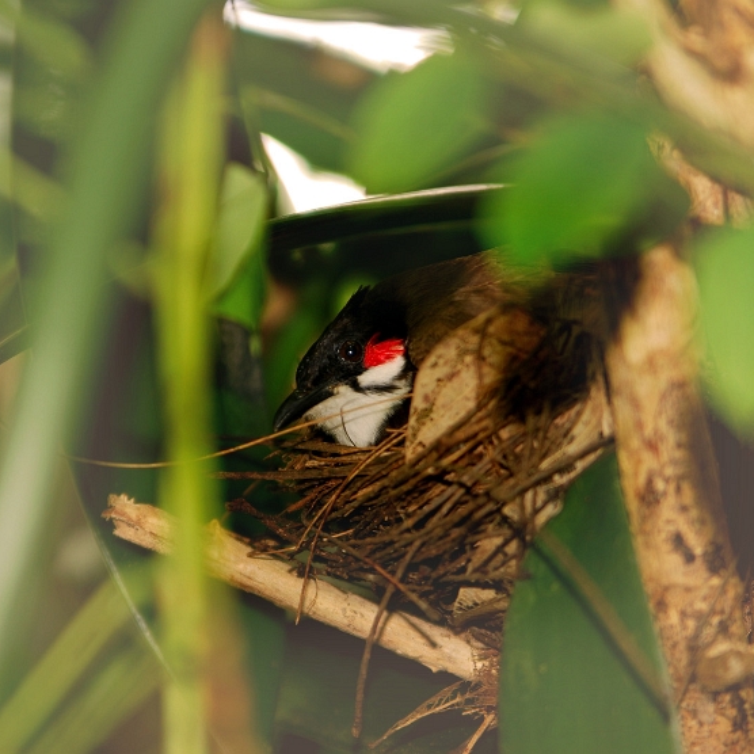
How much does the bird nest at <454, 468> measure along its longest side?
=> About 0.099 m
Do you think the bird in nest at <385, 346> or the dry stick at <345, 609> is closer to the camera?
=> The dry stick
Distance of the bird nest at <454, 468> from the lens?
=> About 0.287 m
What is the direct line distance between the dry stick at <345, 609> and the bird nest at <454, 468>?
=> About 0.046 m
